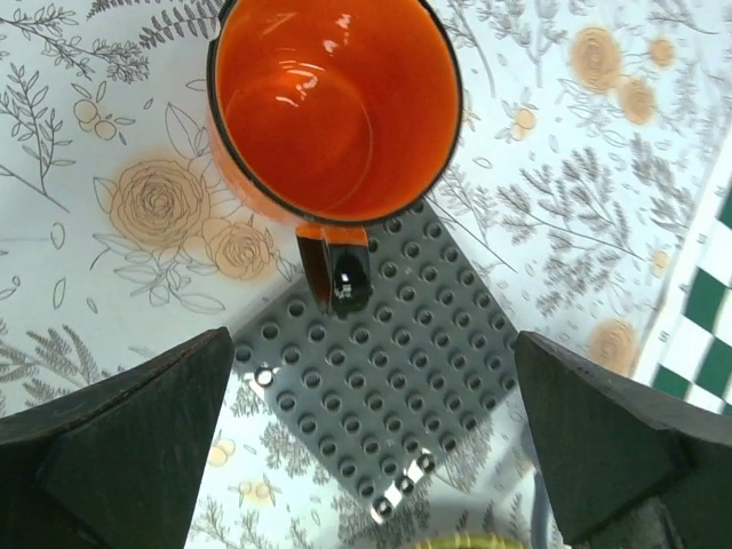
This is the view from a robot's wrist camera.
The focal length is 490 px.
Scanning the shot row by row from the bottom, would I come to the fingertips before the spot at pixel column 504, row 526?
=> No.
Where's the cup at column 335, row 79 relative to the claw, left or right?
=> Left.
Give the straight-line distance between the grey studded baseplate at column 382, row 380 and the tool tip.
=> Around 10.8 cm.
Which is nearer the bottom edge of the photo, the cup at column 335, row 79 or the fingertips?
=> The fingertips.
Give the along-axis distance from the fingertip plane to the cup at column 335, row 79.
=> Around 13.7 cm.
